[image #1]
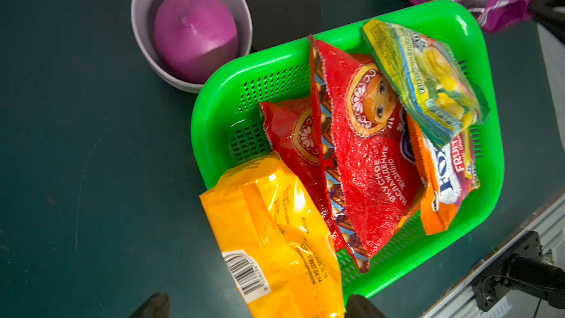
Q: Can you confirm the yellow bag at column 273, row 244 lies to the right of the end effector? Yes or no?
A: yes
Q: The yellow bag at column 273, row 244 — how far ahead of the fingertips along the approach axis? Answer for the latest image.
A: about 5.9 cm
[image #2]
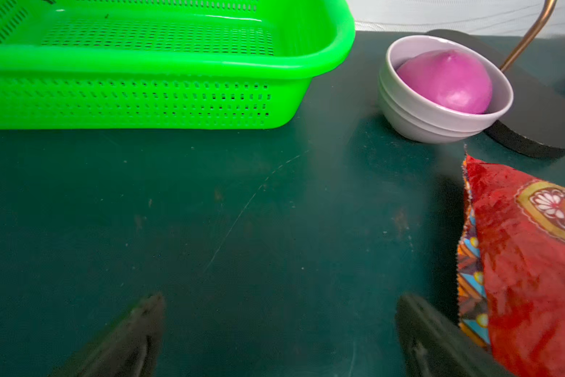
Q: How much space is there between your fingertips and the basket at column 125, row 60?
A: about 16.8 cm
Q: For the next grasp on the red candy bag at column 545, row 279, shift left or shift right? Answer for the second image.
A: right
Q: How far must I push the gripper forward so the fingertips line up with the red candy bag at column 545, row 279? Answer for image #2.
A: about 3.2 cm
